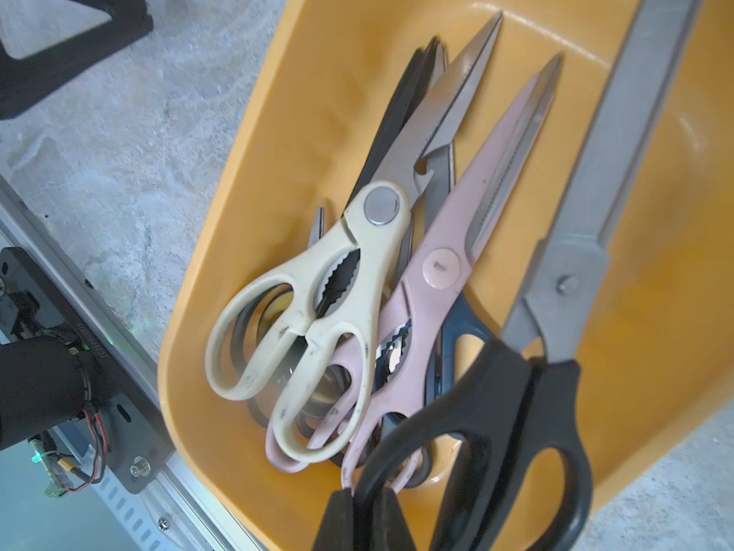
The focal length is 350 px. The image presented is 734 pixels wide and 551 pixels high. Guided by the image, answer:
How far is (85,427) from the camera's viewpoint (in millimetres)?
267

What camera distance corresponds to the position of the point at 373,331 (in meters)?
0.151

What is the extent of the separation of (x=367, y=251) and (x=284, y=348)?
57mm

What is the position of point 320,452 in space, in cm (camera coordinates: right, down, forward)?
(-2.2, 7.7, 15.7)

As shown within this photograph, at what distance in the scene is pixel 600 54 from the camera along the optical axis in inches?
5.67

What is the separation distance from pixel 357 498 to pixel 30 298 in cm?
32.6

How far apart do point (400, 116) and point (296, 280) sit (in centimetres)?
8.2

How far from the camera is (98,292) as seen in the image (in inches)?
10.42

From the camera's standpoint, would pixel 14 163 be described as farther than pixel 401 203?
Yes

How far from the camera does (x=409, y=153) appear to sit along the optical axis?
0.498 ft

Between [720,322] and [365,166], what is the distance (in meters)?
0.133

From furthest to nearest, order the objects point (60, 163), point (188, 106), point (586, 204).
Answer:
point (60, 163) > point (188, 106) > point (586, 204)

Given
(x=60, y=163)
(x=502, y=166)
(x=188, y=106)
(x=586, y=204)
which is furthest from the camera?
(x=60, y=163)

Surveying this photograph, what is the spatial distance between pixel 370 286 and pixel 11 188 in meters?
0.325

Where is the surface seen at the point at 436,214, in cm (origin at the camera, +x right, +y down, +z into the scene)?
(3.1, -2.5, 15.6)

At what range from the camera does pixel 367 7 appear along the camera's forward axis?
5.45 inches

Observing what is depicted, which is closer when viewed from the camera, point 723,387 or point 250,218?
point 723,387

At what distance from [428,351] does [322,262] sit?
0.061 m

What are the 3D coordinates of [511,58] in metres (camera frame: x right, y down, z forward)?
(0.062, -0.086, 0.154)

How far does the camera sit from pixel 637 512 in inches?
6.29

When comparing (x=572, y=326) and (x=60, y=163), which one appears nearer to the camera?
(x=572, y=326)

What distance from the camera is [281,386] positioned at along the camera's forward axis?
17.4 cm

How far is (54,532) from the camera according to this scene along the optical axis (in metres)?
0.330
